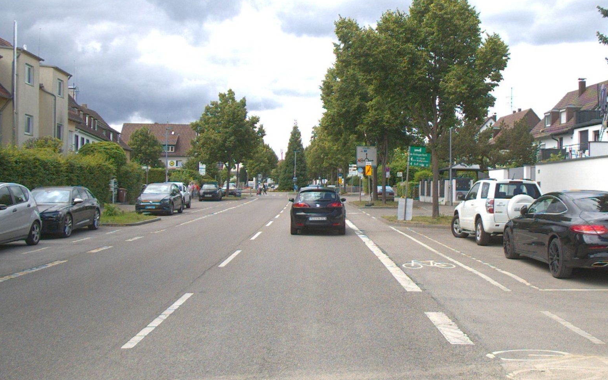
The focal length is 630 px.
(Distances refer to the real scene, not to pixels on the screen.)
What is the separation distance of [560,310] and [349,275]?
3.89 m

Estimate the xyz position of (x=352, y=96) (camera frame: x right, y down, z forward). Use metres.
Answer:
(3.27, -6.02, 42.51)

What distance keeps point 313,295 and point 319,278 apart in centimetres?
155

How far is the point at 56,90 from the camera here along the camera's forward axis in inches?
1630

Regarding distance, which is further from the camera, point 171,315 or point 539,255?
point 539,255

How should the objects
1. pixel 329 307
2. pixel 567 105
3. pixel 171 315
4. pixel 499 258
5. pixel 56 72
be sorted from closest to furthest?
1. pixel 171 315
2. pixel 329 307
3. pixel 499 258
4. pixel 56 72
5. pixel 567 105

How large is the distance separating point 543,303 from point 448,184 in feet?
117

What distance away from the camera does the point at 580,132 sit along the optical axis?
4755cm

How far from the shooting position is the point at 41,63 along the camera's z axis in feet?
127

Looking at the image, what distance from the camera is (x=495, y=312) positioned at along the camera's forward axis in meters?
7.49

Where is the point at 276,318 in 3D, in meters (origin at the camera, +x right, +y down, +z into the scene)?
(-0.32, 1.41, 7.34)

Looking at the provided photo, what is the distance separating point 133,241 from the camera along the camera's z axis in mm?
17601

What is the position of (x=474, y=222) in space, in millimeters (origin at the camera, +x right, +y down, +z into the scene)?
(4619, 839, 16892)

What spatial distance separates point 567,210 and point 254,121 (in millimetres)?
60059

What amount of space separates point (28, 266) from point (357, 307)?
24.4ft

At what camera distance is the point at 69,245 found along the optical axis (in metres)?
17.1

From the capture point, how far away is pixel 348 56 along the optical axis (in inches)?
954

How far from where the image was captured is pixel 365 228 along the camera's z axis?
2229 cm

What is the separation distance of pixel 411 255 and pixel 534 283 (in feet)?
13.5

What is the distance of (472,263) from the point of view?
12.2 metres

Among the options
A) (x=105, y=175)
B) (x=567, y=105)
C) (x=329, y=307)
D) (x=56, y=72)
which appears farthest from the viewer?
(x=567, y=105)

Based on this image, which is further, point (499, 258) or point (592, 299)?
point (499, 258)

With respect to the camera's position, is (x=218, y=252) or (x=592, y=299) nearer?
(x=592, y=299)
